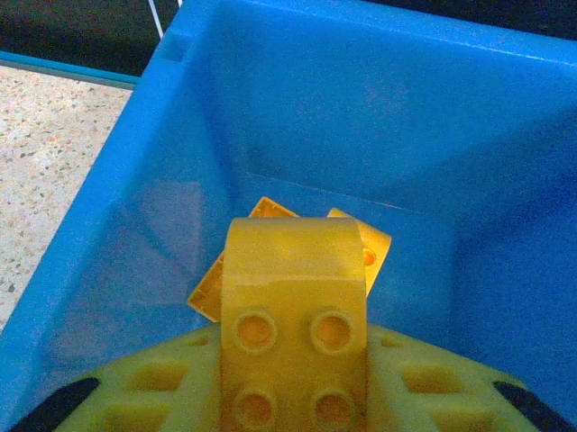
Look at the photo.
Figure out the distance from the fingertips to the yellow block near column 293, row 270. 2.5 cm.
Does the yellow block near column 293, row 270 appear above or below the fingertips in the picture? Above.
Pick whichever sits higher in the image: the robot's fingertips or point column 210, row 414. The robot's fingertips.
